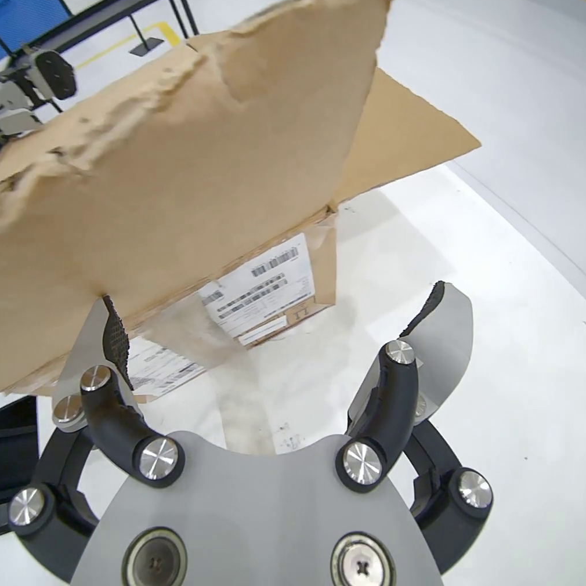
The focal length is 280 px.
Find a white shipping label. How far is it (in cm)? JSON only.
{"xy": [275, 280], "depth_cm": 19.5}
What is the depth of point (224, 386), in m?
0.286
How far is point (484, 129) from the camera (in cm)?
114.5
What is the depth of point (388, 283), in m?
0.294
